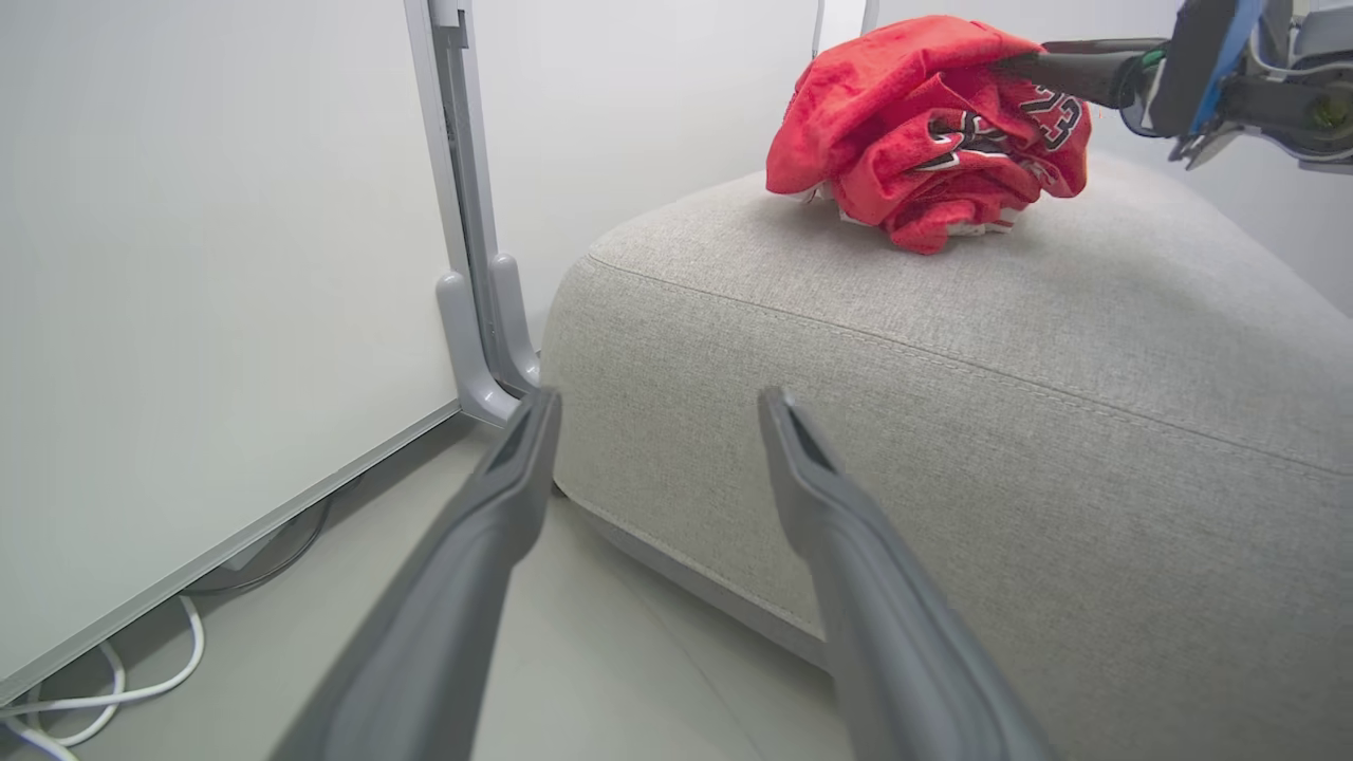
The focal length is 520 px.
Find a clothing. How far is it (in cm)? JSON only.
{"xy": [931, 136], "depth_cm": 29.2}
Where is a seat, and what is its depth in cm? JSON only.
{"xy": [951, 371], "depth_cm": 26.6}
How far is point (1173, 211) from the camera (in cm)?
40.5
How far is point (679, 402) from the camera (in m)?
0.348
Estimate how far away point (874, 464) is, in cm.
28.5
